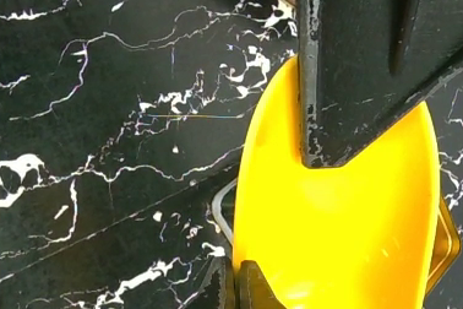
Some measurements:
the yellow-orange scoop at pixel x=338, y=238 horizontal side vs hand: Right
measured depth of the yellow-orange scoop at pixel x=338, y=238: 15.7 cm
